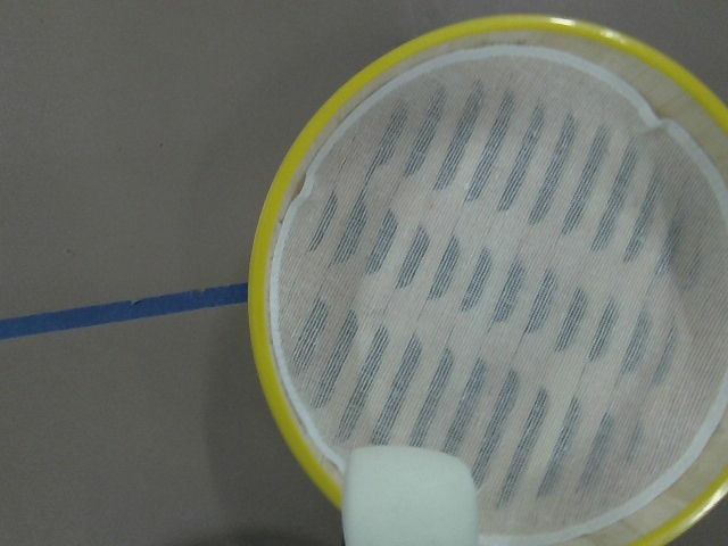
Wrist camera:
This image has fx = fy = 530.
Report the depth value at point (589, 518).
roughly 23.6 centimetres
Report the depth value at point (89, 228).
roughly 26.7 centimetres
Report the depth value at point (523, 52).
roughly 23.3 centimetres
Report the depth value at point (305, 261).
roughly 23.8 centimetres
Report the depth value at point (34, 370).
roughly 26.2 centimetres
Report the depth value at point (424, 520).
roughly 12.3 centimetres
